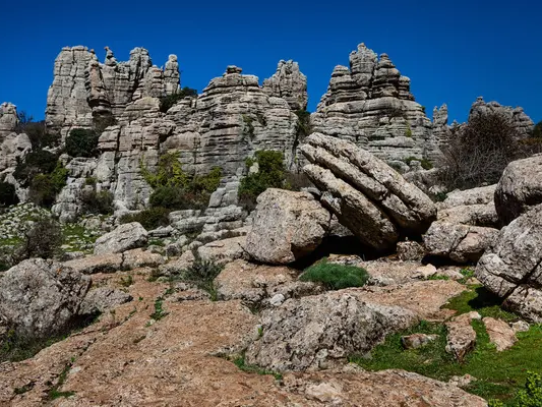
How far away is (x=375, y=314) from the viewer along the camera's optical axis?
7.20 meters

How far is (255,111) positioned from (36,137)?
1180 inches

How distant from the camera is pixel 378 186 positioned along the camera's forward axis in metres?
12.9

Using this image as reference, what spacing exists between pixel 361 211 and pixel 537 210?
563 cm

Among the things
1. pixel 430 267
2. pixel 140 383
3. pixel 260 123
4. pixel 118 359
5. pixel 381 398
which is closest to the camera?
pixel 381 398

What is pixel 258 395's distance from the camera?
5418 mm

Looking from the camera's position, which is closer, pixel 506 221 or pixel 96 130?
pixel 506 221

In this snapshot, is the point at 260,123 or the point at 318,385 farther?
the point at 260,123

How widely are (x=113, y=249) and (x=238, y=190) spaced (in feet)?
44.8

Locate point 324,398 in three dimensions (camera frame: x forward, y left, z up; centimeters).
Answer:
(519, -66, -238)

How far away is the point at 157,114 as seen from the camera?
39.9m

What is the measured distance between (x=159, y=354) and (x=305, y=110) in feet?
158

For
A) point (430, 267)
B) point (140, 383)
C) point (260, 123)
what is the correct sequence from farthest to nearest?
point (260, 123)
point (430, 267)
point (140, 383)

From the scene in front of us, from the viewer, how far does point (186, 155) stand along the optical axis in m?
36.3

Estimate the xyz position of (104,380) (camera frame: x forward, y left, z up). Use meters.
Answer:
(6.74, 2.62, -2.78)

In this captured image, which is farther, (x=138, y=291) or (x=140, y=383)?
(x=138, y=291)

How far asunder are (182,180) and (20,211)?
12.5 metres

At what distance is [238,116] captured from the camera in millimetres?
35242

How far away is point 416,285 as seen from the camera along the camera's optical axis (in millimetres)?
10196

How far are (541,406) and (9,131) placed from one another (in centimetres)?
5780

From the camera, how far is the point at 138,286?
13625 mm

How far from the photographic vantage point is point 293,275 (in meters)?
13.5

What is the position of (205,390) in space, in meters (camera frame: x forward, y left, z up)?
(5.82, 0.89, -2.55)
